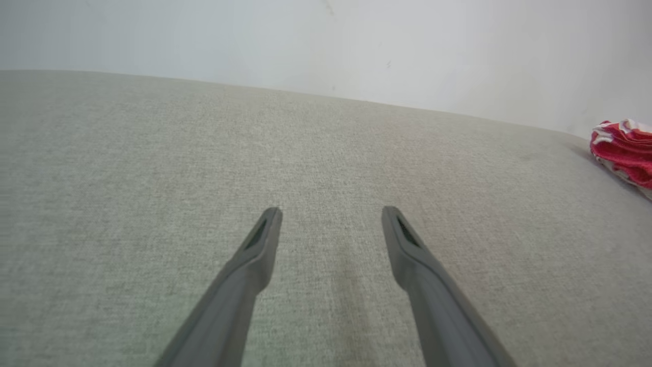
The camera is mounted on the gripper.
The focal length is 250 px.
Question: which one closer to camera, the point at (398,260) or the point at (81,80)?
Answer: The point at (398,260)

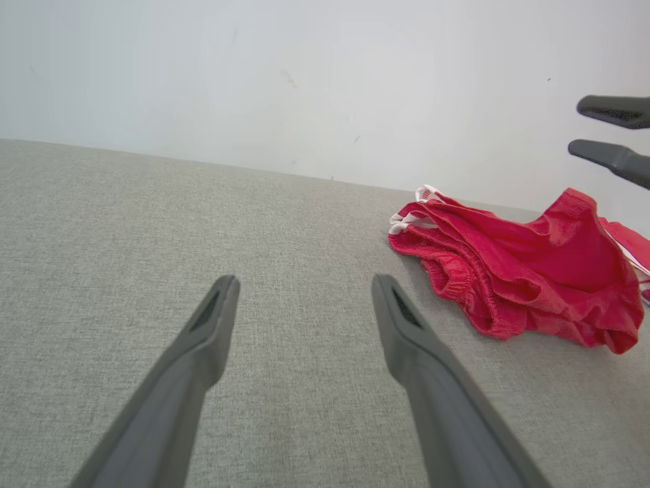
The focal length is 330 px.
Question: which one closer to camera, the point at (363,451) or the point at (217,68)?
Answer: The point at (363,451)

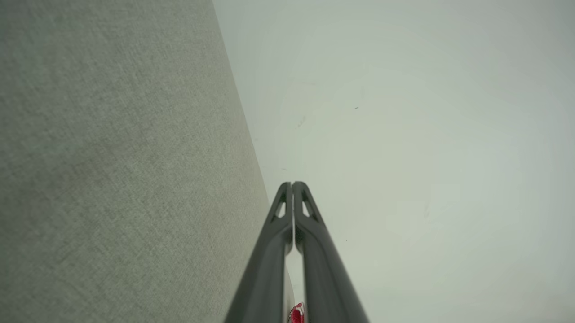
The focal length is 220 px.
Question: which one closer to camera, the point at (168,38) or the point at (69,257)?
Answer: The point at (69,257)

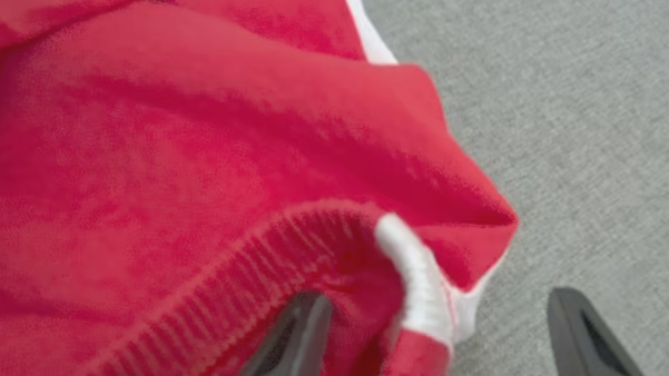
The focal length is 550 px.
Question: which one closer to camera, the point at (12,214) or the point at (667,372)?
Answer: The point at (12,214)

